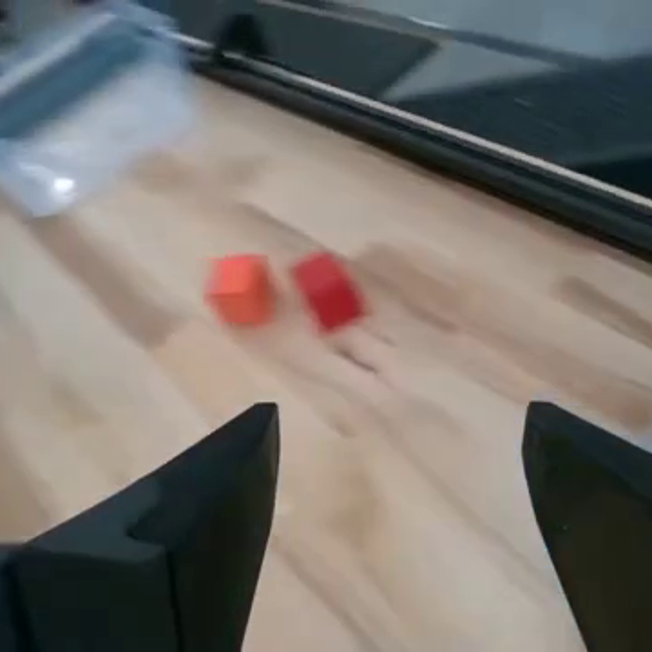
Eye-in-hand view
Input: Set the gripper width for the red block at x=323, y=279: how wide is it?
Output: Around 1.1 inches
